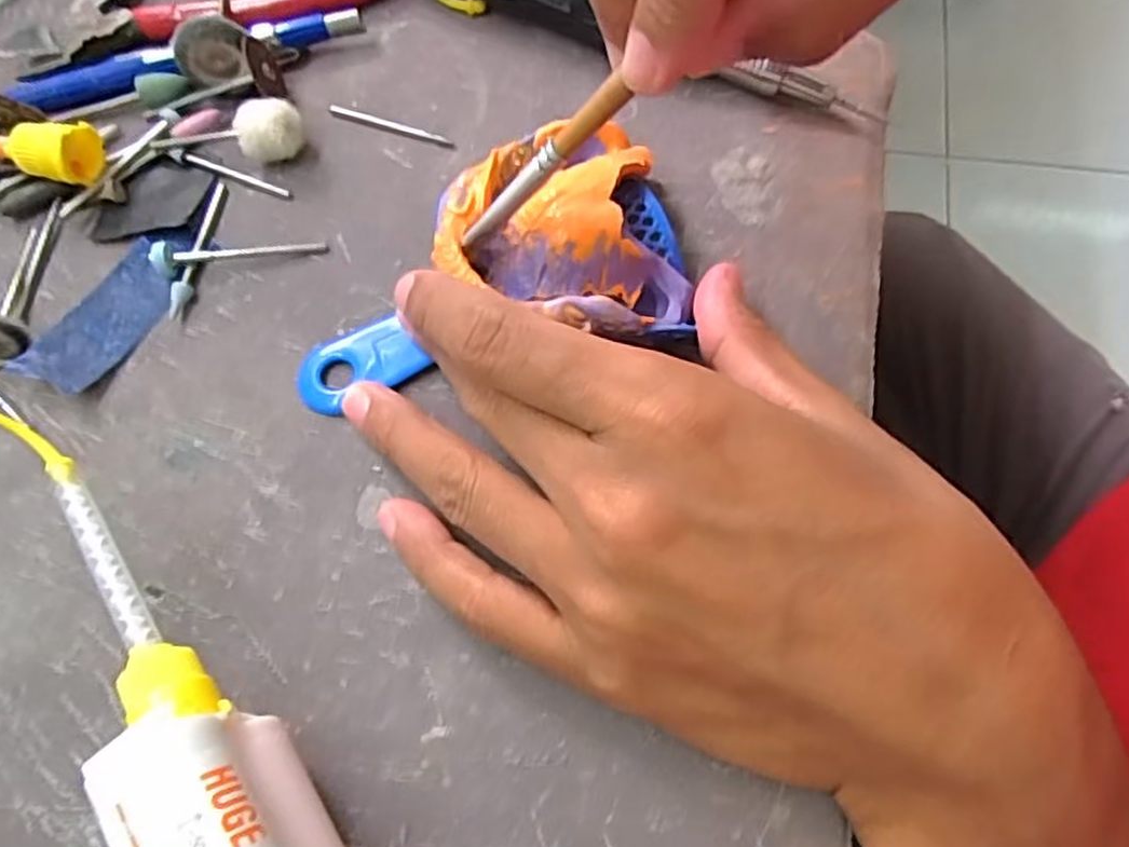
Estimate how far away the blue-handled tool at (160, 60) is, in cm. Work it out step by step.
Edges: (16, 101), (357, 10)
True size parallel to the image plane ≈ 11.3 cm
Apparent size = √((357 - 16)² + (101 - 10)²) = 353 px
Focal length ≈ 780 px
Distance = focal length · true size / apparent size = 780 · 11.3 / 353 = 25.0 cm
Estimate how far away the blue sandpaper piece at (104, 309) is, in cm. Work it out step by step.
Edges: (35, 381), (189, 234)
True size parallel to the image plane ≈ 5.9 cm
Apparent size = √((189 - 35)² + (381 - 234)²) = 213 px
Distance = focal length · true size / apparent size = 780 · 5.9 / 213 = 21.6 cm
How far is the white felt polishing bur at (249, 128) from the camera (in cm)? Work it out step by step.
Edges: (173, 127), (306, 149)
True size parallel to the image plane ≈ 4.0 cm
Apparent size = √((306 - 173)² + (149 - 127)²) = 135 px
Distance = focal length · true size / apparent size = 780 · 4.0 / 135 = 23.1 cm
